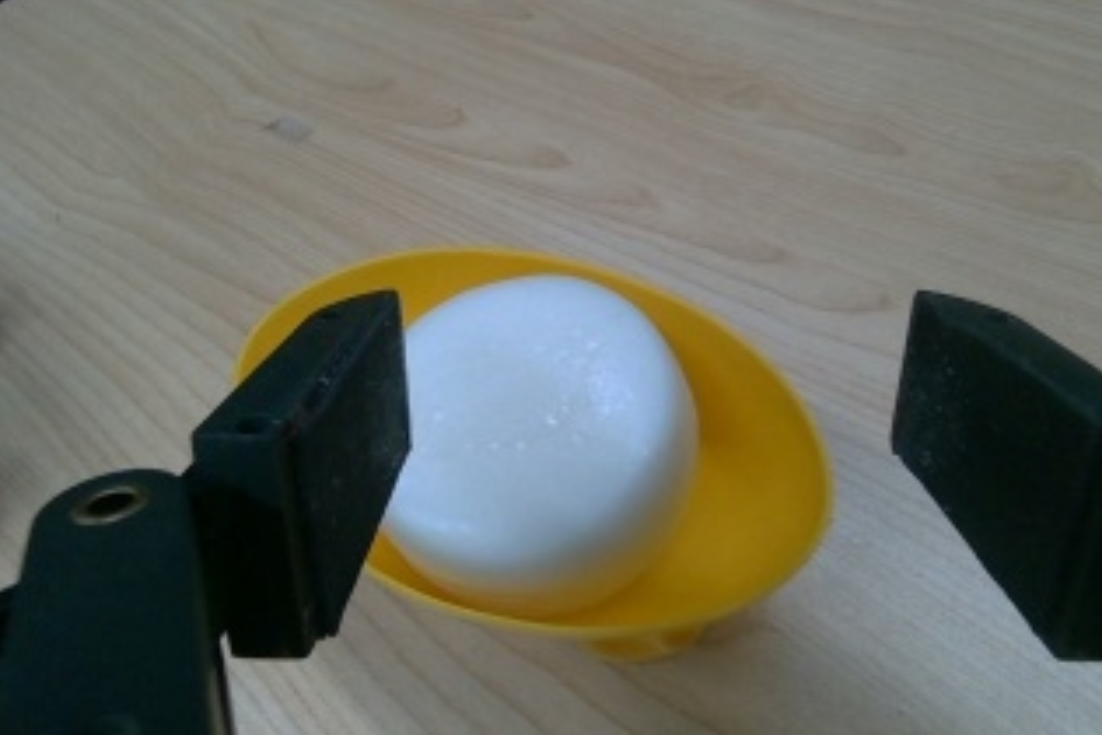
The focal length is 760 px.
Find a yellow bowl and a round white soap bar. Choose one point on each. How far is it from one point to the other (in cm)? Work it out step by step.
Yellow bowl: pixel (753, 523), depth: about 14.4 cm
Round white soap bar: pixel (537, 498), depth: about 13.1 cm
Difference across the image: about 4.1 cm
Depth difference = 14.4 - 13.1 = 1.3 cm
Straight-line distance = sqrt(difference across the image^2 + depth difference^2) = sqrt(4.1^2 + 1.3^2) = 4.3 cm
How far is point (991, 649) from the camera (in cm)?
16.4
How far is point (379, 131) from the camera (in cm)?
29.1
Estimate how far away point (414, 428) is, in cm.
14.3
